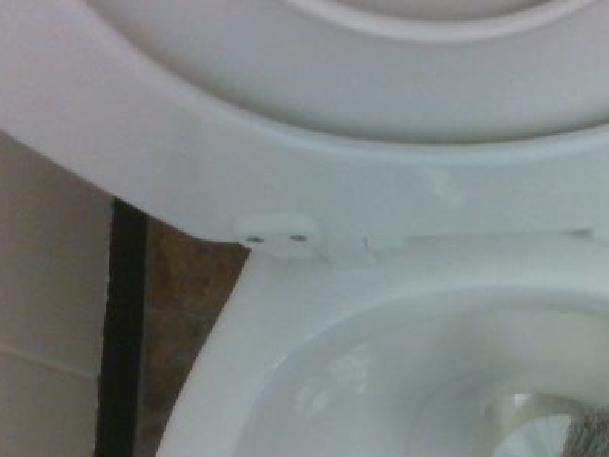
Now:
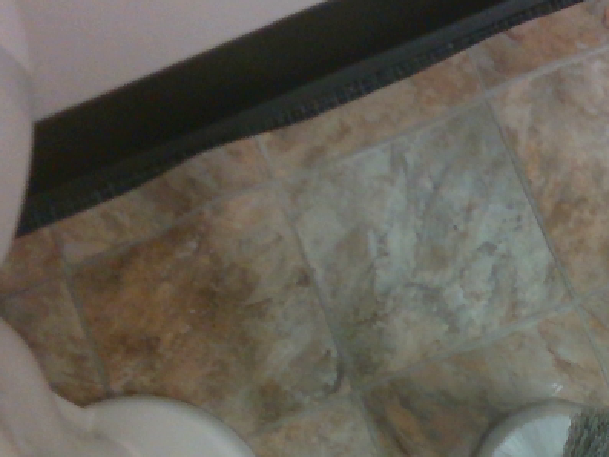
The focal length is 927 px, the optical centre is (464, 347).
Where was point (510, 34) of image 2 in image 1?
out of view
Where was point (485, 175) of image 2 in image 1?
out of view
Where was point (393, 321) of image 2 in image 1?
out of view
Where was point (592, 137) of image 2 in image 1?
out of view
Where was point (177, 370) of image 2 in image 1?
out of view
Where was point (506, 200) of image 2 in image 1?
out of view
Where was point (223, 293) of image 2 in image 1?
out of view
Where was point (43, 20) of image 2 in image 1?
out of view
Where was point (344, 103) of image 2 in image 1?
out of view
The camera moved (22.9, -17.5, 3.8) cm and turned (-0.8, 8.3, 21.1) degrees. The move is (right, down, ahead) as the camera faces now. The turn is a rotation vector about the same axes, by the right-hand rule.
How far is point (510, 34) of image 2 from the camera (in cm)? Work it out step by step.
Match in image 1: out of view, so can't triangulate
Depth ≈ 81.1 cm
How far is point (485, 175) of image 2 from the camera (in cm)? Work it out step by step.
Match in image 1: out of view, so can't triangulate
Depth ≈ 79.5 cm
